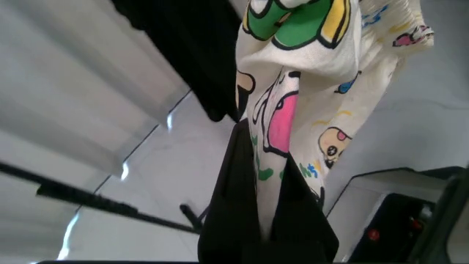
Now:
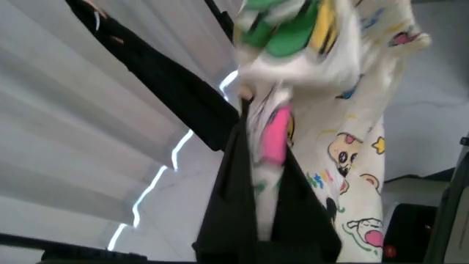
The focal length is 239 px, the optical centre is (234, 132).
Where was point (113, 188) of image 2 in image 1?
[106, 139]
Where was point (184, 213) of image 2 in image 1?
[174, 173]
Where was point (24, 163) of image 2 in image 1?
[17, 99]
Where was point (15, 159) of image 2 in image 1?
[7, 92]
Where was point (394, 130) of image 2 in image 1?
[396, 124]
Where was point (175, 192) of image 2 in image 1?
[168, 152]
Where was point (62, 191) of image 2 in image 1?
[54, 134]
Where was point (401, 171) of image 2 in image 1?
[395, 164]
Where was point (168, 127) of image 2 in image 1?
[168, 87]
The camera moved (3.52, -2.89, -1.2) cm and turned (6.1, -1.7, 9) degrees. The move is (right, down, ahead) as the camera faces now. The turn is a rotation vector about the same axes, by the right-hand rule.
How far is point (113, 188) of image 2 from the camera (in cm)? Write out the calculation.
In image 1: (106, 139)
Lens distortion: small
Without the rotation = (106, 139) rotated by (-6.1, 1.7, -9) degrees = (118, 184)
Parallax in x = 118 - 113 = 5 px, too small to triangulate
Depth ~ 136.6 cm
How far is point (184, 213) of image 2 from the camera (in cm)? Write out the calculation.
In image 1: (174, 173)
Lens distortion: small
Without the rotation = (174, 173) rotated by (-6.1, 1.7, -9) degrees = (189, 208)
Parallax in x = 189 - 184 = 5 px, too small to triangulate
Depth ~ 131.8 cm
